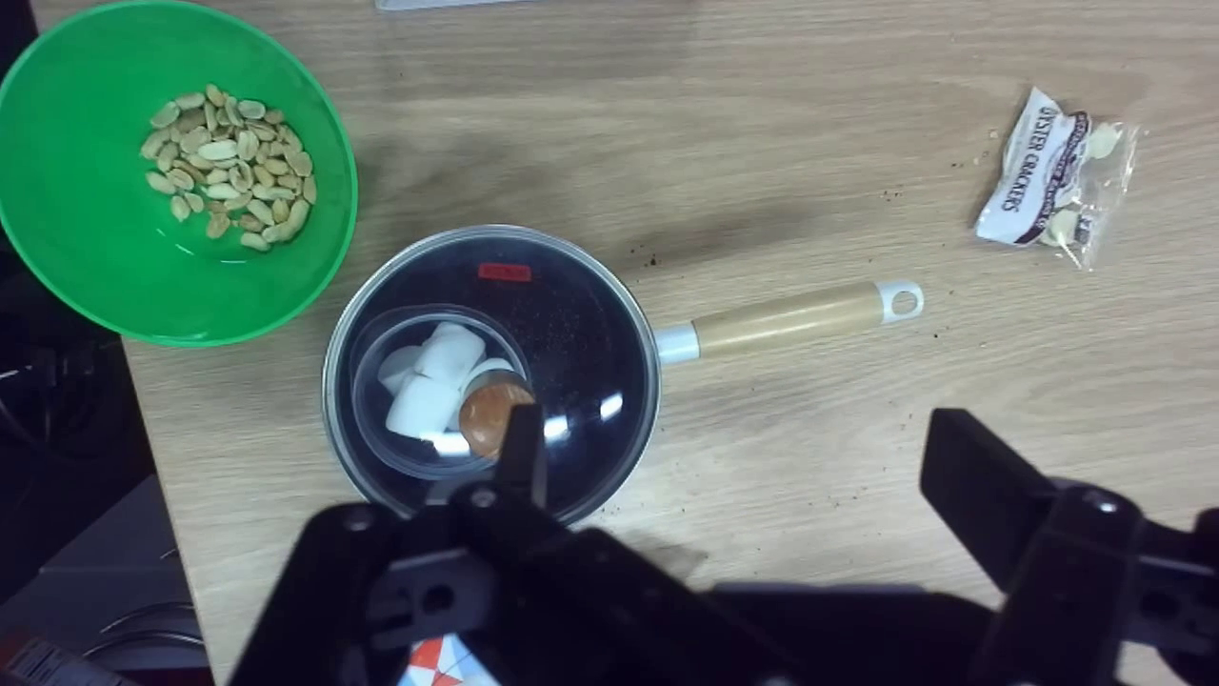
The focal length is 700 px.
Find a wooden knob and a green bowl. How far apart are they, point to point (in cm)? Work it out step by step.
Wooden knob: pixel (490, 417), depth ≈ 28.9 cm
Green bowl: pixel (87, 219), depth ≈ 34.3 cm
Offset across the image ≈ 22.6 cm
Depth offset = 34.3 - 28.9 = 5.4 cm
Straight-line distance = √(offset across the image² + depth offset²) = √(22.6² + 5.4²) = 23.2 cm
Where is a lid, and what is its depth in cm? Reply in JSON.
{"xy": [548, 347], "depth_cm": 35.2}
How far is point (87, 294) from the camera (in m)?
0.33
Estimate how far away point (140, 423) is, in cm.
45.9
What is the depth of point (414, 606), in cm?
11.2
